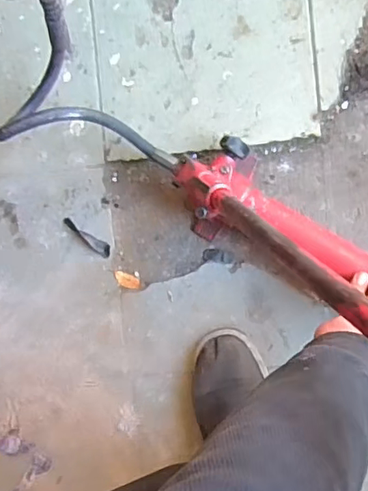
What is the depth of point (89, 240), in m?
0.761
